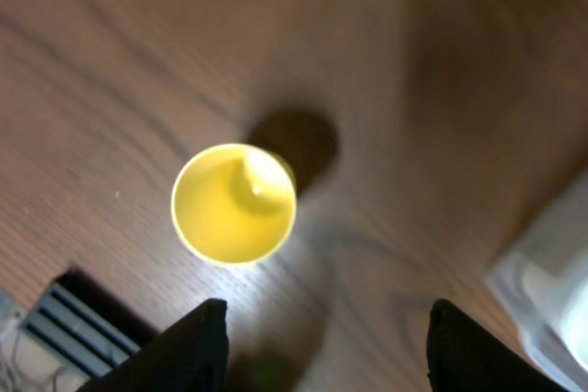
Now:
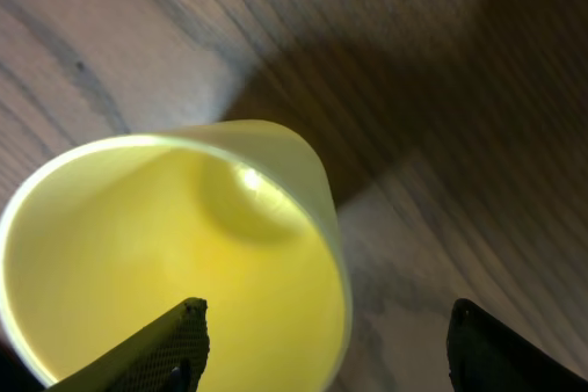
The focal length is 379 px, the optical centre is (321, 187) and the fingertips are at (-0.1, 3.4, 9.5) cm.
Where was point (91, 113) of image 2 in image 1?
[175, 158]
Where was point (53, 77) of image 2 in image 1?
[156, 141]
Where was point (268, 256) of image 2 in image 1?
[262, 221]
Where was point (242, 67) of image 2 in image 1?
[247, 128]
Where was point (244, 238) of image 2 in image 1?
[251, 212]
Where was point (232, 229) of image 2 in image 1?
[246, 207]
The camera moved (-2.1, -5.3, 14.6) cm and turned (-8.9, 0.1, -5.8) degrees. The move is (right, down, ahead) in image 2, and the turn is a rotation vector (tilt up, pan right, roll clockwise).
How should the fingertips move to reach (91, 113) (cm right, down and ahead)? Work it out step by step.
In image 1: (175, 158)
Lens distortion: small
With the camera's turn undone = (175, 158) rotated by (8.9, -0.1, 5.8) degrees = (177, 82)
Disparity in x = 177 - 91 = 86 px
Pixels from centre = 177 - 321 = -144 px
Depth = (focal length * move right - pixels from centre * move ahead) / disparity = (379 * (-2.1) - (-144) * 14.6) / 86 = (-795.9 - (-2102.4)) / 86 = 1306.5 / 86 = 15.2 cm
Right of the camera = (x - centre x) * depth / focal length = (91 - 321) * 15.2 / 379 = -9.2 cm
Down from the camera = (y - centre y) * depth / focal length = (113 - 187) * 15.2 / 379 = -3.0 cm
Offset = (right, down, depth) - fingertips = (-9.2, -3.0, 15.2) - (-0.1, 3.4, 9.5) = (-9.1, -6.4, 5.7) cm
Between the fingers? no
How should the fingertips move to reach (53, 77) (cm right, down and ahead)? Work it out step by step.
In image 1: (156, 141)
Lens distortion: small
With the camera's turn undone = (156, 141) rotated by (8.9, -0.1, 5.8) degrees = (158, 62)
Disparity in x = 158 - 53 = 105 px
Pixels from centre = 158 - 321 = -163 px
Depth = (focal length * move right - pixels from centre * move ahead) / disparity = (379 * (-2.1) - (-163) * 14.6) / 105 = (-795.9 - (-2379.8)) / 105 = 1583.9 / 105 = 15.1 cm
Right of the camera ≈ -10.9 cm
Down from the camera ≈ -4.4 cm
Offset = (right, down, depth) - fingertips = (-10.9, -4.4, 15.1) - (-0.1, 3.4, 9.5) = (-10.8, -7.8, 5.6) cm
Between the fingers? no
